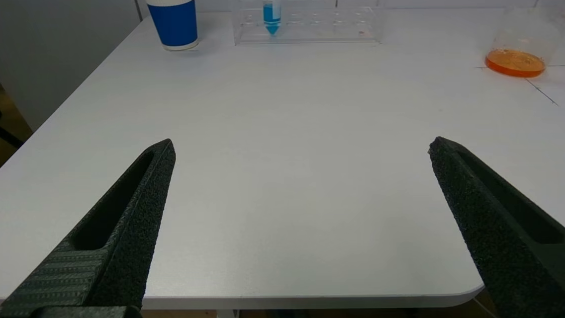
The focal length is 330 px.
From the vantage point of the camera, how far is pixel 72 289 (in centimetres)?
6.6

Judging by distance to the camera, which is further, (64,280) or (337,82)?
(337,82)

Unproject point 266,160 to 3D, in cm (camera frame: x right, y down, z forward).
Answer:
(-1.5, 0.2, 31.9)

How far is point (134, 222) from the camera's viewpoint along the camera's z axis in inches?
3.39

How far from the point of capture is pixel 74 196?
0.289m

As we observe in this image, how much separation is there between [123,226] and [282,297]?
0.163 meters

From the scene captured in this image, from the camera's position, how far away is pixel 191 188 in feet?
0.965

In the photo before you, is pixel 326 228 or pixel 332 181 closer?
pixel 326 228

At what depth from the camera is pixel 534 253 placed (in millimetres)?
71

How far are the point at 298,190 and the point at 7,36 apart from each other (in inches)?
34.07

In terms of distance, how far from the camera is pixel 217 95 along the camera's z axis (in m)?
0.412

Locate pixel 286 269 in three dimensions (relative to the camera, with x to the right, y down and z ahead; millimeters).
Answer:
(3, 79, 233)

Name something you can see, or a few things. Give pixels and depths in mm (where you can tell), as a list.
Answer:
- beaker [525,34]
- blue tube [271,6]: 516 mm

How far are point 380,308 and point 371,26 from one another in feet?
1.500

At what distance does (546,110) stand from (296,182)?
31.0 cm

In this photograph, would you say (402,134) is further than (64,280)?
Yes

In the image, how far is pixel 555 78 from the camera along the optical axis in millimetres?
425

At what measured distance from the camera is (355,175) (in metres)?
0.301
